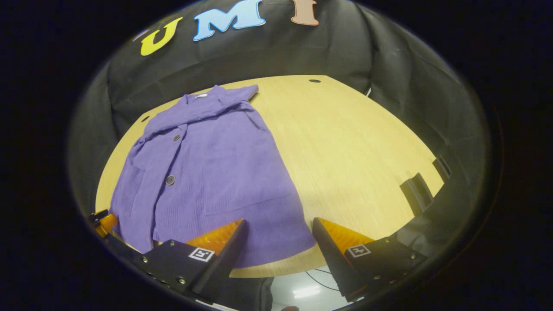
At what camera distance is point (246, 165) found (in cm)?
20.2

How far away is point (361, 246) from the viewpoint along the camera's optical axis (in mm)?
65

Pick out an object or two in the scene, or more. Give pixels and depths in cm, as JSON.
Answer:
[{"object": "desk", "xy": [359, 147], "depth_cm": 22.8}, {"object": "cardigan", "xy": [207, 164], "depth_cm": 20.7}]

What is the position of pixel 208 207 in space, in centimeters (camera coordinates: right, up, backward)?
(-9.3, -7.5, -15.9)

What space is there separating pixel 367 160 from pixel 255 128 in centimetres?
21.7

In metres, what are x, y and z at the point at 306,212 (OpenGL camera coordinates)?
(0.036, -0.076, -0.159)

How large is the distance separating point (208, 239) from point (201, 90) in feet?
2.38

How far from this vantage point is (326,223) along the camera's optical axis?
0.12 meters

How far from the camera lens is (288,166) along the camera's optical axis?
208 millimetres

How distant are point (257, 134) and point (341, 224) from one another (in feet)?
0.70

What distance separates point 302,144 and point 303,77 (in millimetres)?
518

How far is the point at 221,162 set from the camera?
209 mm

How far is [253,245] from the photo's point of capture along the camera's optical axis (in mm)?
128

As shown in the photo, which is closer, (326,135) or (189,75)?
(326,135)

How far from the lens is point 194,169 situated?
0.656ft

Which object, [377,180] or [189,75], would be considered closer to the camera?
[377,180]

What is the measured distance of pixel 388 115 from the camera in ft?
1.03

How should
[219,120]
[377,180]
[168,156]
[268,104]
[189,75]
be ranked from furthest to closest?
[189,75]
[268,104]
[219,120]
[168,156]
[377,180]
